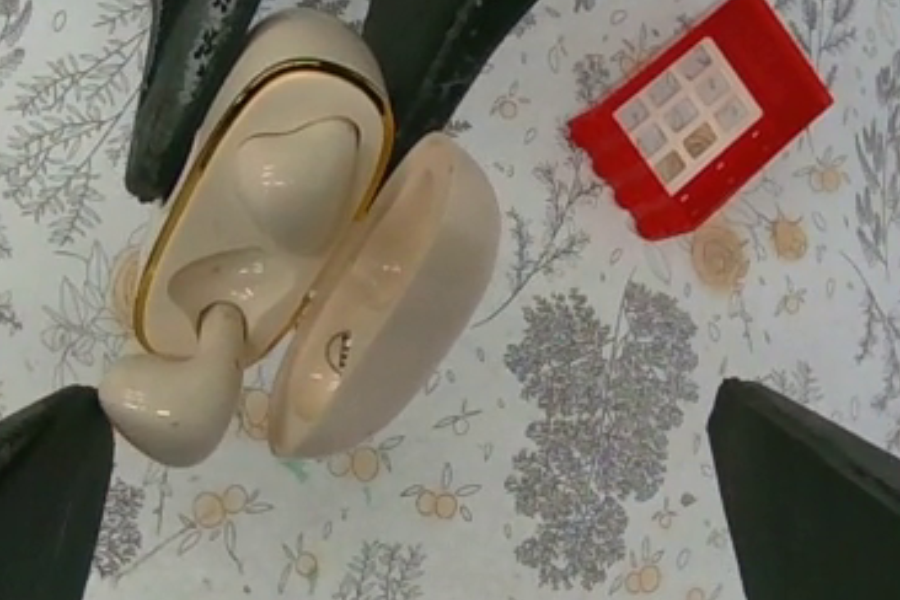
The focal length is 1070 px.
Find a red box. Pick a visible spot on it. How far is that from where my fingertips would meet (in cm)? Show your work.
Where the fingertips would meet: pixel (410, 408), depth ≈ 14.9 cm
Red box: pixel (699, 119), depth ≈ 47.2 cm
Forward = object depth − fingertip depth = 47.2 − 14.9 = 32.3 cm
Right of the fingertips ≈ 12.7 cm
Down from the fingertips ≈ -8.9 cm
Total distance = √(forward² + right² + down²) = √(32.3² + 12.7² + (-8.9)²) = 35.8 cm
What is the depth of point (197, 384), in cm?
14.7
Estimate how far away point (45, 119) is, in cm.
38.3
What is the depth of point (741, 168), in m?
0.456
